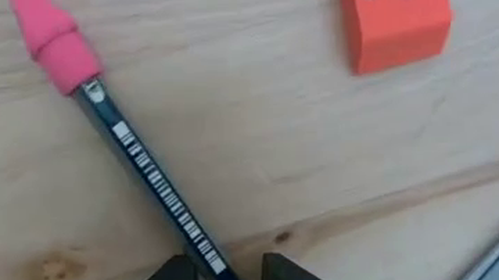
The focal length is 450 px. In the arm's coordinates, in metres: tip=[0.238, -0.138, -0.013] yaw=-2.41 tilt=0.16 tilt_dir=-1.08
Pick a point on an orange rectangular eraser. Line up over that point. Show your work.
Orange rectangular eraser: pixel (393, 2)
Where the gripper would land: (229, 274)
Offset right in the image: about 0.034 m
Offset up in the image: about 0.062 m
Image right, in the arm's axes = (cos(yaw), sin(yaw)) = (cos(-2.41), sin(-2.41)) = (-0.744, -0.668)
Image up, in the arm's axes = (-sin(yaw), cos(yaw)) = (0.668, -0.744)
Move = offset right * image right + offset up * image up = 0.034 * (-0.744, -0.668) + 0.062 * (0.668, -0.744) = (0.016, -0.069) m
Goal = tip + move = (0.238, -0.138) + (0.016, -0.069) = (0.254, -0.207) m
Distance to move = sqrt(0.016^2 + (-0.069)^2) = 0.071 m
Lined up to begin with (within 0.02 m)? 0.071 >= 0.02, so no
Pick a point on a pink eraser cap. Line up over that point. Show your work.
Pink eraser cap: pixel (64, 56)
Where the gripper would land: (229, 274)
Offset right in the image: about -0.037 m
Offset up in the image: about 0.050 m
Image right, in the arm's axes = (cos(yaw), sin(yaw)) = (cos(-2.41), sin(-2.41)) = (-0.744, -0.668)
Image up, in the arm's axes = (-sin(yaw), cos(yaw)) = (0.668, -0.744)
Move = offset right * image right + offset up * image up = -0.037 * (-0.744, -0.668) + 0.050 * (0.668, -0.744) = (0.061, -0.012) m
Goal = tip + move = (0.238, -0.138) + (0.061, -0.012) = (0.299, -0.150) m
Distance to move = sqrt(0.061^2 + (-0.012)^2) = 0.062 m
Lined up to begin with (within 0.02 m)? 0.062 >= 0.02, so no
